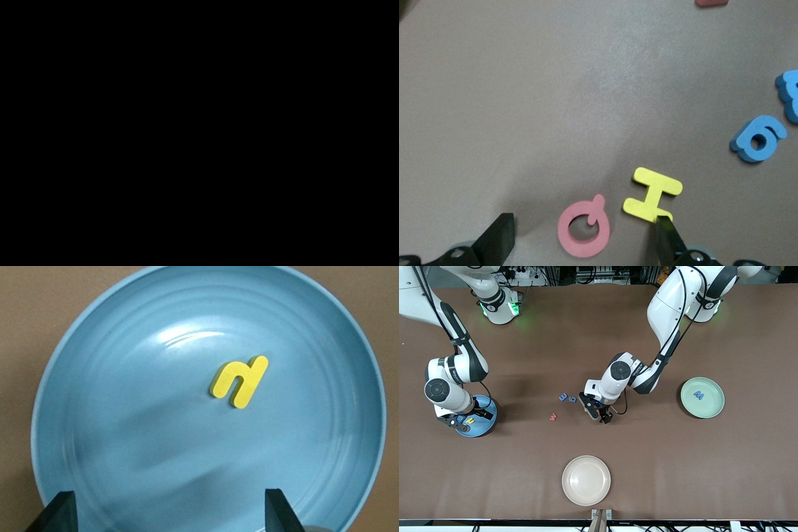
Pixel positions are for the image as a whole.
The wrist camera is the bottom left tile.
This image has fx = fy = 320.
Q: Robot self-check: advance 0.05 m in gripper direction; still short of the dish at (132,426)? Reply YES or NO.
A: NO
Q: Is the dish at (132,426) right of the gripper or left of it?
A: left
